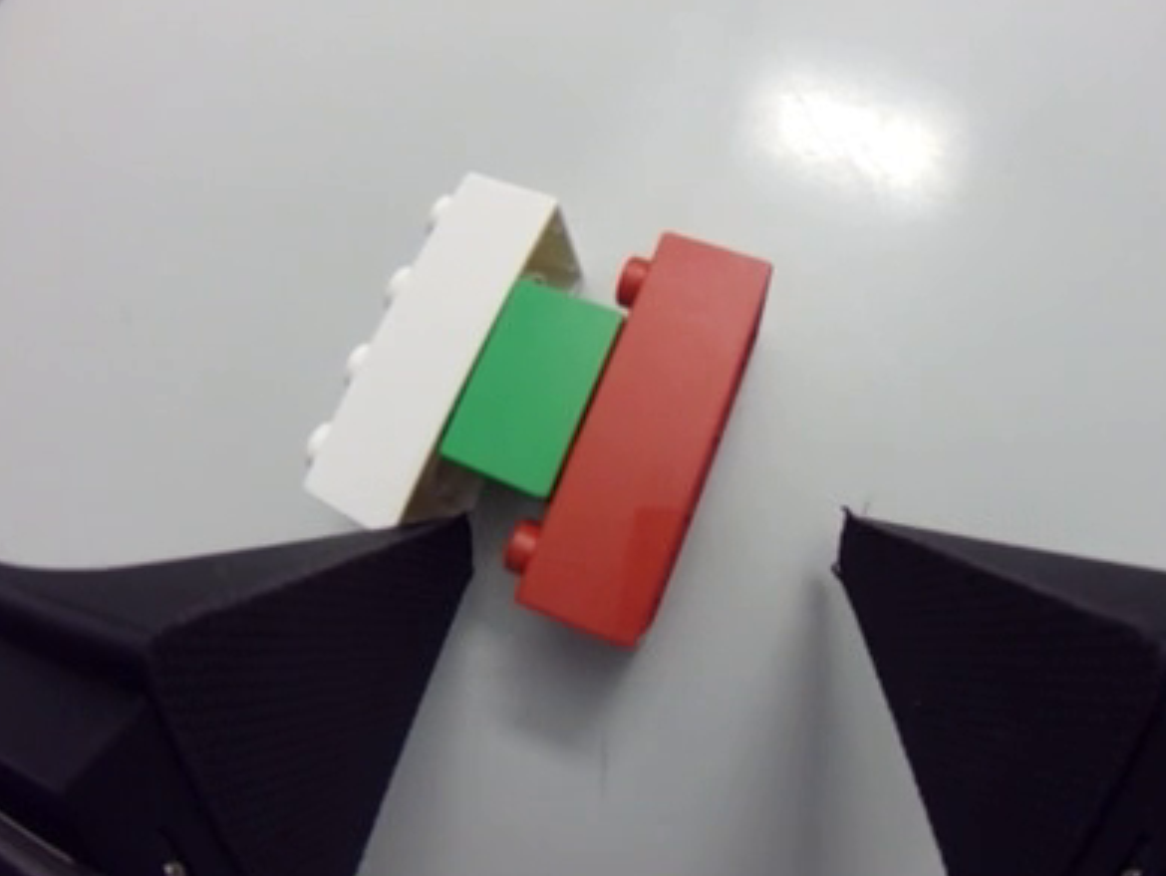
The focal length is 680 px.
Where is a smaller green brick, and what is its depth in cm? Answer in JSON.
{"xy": [551, 336], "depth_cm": 10.6}
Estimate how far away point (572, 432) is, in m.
0.101
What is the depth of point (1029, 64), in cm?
15.7
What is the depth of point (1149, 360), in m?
0.129
